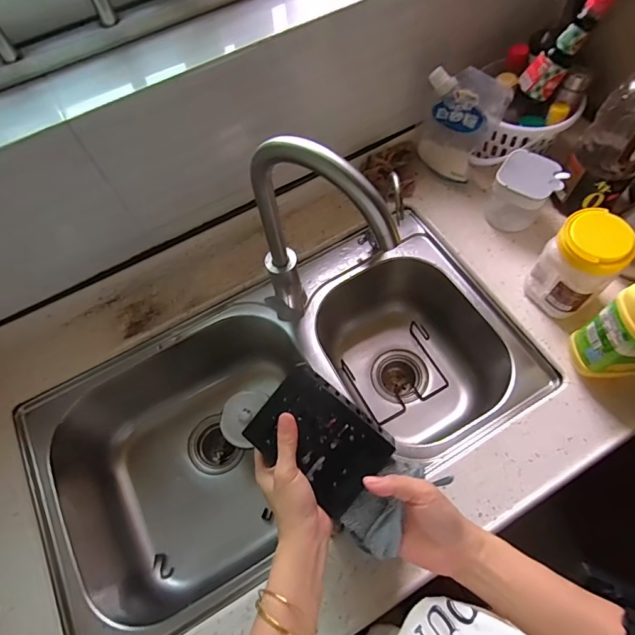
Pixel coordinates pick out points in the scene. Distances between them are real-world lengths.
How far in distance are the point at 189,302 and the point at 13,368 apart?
0.284m

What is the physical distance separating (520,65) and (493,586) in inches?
28.80

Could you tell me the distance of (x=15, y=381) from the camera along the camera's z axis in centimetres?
65.8

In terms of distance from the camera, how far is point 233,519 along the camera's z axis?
79.1 centimetres

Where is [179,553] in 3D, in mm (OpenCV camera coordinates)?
(-238, 406, 734)

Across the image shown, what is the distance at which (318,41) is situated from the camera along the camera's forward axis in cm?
87.0

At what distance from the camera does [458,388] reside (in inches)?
30.96

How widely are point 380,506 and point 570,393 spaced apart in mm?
357

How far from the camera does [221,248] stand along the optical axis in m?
0.727

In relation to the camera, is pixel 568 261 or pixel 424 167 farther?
pixel 424 167

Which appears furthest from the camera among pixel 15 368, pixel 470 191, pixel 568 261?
pixel 470 191

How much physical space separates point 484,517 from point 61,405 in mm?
634

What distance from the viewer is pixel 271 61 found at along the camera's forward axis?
0.972m

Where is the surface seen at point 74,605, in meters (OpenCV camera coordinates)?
(-0.310, 0.367, 0.545)

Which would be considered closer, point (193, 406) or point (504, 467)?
point (504, 467)

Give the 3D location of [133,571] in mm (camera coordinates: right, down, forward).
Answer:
(-289, 400, 675)

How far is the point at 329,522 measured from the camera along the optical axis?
0.408 m

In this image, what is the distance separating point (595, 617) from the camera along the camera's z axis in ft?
1.107

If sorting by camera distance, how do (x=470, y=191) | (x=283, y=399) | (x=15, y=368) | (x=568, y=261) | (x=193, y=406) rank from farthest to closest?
(x=193, y=406)
(x=470, y=191)
(x=15, y=368)
(x=568, y=261)
(x=283, y=399)

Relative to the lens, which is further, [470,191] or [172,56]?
[470,191]

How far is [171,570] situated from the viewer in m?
0.705

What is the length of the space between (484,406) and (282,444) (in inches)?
18.40

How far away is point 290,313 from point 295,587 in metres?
0.355
